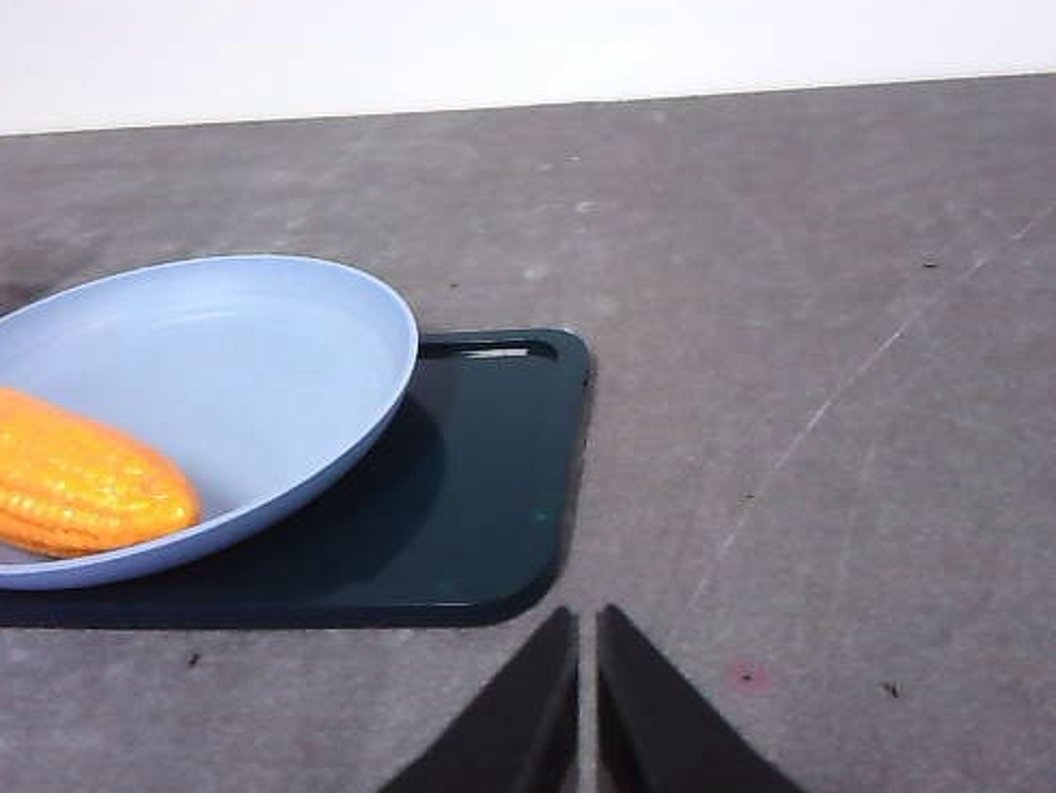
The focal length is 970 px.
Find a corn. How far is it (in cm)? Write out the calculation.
Pixel: (26, 466)
Opposite edges: (6, 541), (55, 406)
Size in the image = sqrt((55 - 6)^2 + (541 - 406)^2) = 144 px
Actual size: about 4.6 cm
Depth = focal length * actual size / size in the image = 970 * 4.6 / 144 = 31.0 cm
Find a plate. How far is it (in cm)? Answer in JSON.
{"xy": [244, 350], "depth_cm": 41.9}
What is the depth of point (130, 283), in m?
0.437
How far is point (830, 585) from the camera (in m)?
0.289
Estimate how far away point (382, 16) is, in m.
0.683
